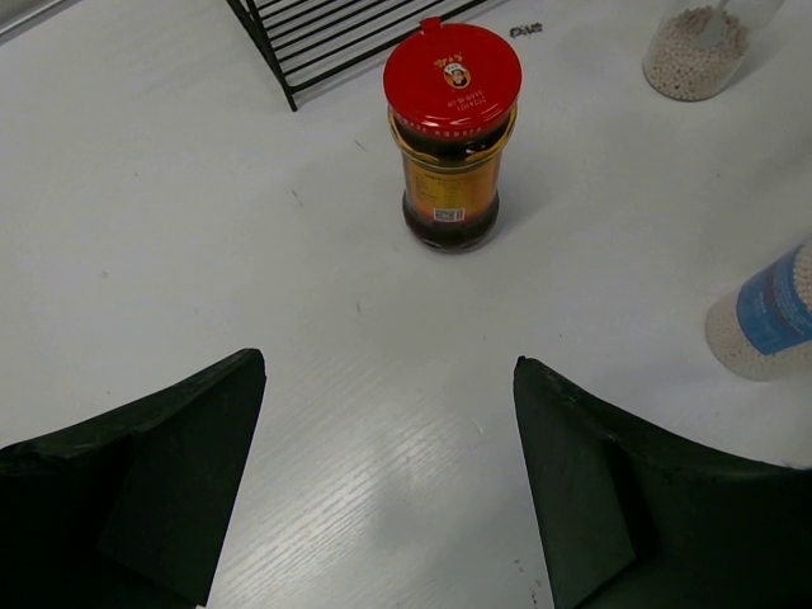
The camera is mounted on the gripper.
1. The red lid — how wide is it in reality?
About 64 mm.
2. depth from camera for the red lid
About 232 mm.
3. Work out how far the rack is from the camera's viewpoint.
About 427 mm.
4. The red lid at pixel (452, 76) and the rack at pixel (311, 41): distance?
About 253 mm.
